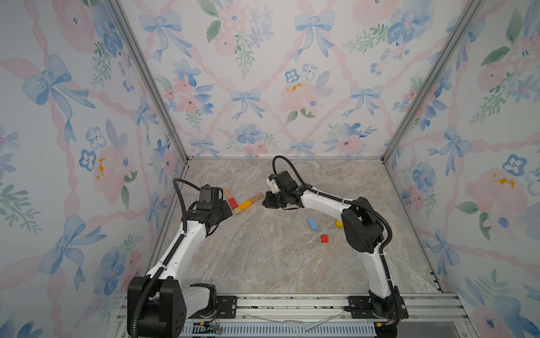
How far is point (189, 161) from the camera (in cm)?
125.0
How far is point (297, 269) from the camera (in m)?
0.848
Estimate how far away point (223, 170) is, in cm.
117.6
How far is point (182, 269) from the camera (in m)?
0.466
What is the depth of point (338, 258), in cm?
87.7
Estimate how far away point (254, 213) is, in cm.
100.4
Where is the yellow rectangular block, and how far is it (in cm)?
(245, 204), 102.7 cm
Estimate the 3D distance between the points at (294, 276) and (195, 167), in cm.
79.2
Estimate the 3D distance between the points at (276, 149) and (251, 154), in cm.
15.3
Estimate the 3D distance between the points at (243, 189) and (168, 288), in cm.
71.0
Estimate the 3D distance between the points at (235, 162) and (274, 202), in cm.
45.6
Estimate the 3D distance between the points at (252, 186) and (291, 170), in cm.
24.0
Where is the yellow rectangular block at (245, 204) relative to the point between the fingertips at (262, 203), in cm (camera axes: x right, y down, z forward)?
-8.5, 1.4, 6.7
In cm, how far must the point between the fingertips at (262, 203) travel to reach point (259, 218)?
8.2
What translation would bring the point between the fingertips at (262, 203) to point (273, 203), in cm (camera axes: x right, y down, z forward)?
5.0, -0.9, -9.1
